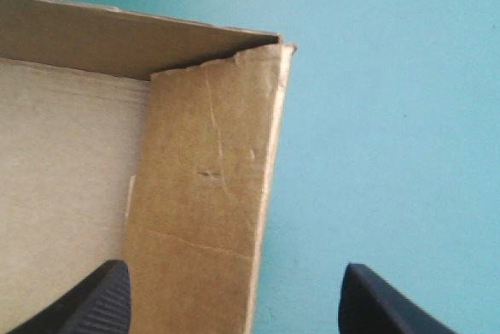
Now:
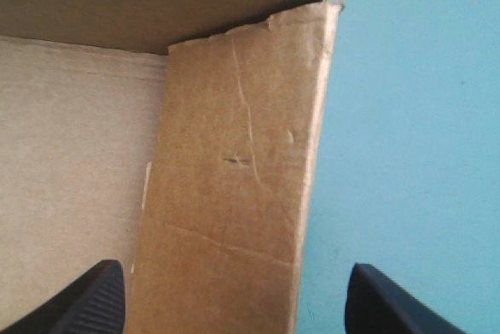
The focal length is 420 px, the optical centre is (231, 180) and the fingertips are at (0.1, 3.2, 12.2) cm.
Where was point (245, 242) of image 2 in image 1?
[215, 241]
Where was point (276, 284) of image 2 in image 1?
[238, 274]
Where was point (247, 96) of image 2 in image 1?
[217, 120]
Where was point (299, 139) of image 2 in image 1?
[258, 156]
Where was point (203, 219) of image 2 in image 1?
[180, 224]
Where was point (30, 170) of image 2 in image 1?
[17, 180]
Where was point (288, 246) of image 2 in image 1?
[249, 243]
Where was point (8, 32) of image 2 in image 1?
out of view
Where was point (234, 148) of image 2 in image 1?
[206, 163]
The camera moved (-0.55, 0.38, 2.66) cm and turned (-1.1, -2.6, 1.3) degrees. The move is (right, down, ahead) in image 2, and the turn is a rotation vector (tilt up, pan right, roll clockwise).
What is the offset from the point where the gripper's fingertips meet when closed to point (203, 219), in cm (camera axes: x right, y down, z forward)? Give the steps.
In image 1: (180, 224)
Lens distortion: small
Corrected for the turn = (180, 224) rotated by (1.1, 2.6, -1.3) degrees = (200, 217)
Parallax in x = 200 − 203 = -3 px, too small to triangulate
Depth ≈ 17.1 cm
Right of the camera = (x − centre x) × depth / focal length = (203 − 231) × 17.1 / 420 = -1.1 cm
Down from the camera = (y − centre y) × depth / focal length = (219 − 180) × 17.1 / 420 = 1.6 cm
From the fingertips = (right, down, depth) − fingertips = (-1.1, 1.6, 17.1) − (0.1, 3.2, 12.2) = (-1.2, -1.6, 4.9) cm
If I closed now, would that point be between the fingertips? no
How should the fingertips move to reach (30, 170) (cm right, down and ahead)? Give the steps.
In image 1: (17, 180)
Lens distortion: small, but the point shifts too little to triangulate reliably
Depth ≈ 24.1 cm
Right of the camera = (x − centre x) × depth / focal length = (30 − 231) × 24.1 / 420 = -11.5 cm
Down from the camera = (y − centre y) × depth / focal length = (170 − 180) × 24.1 / 420 = -0.6 cm
From the fingertips = (right, down, depth) − fingertips = (-11.5, -0.6, 24.1) − (0.1, 3.2, 12.2) = (-11.6, -3.8, 11.9) cm
If I closed now, would that point be between the fingertips? no
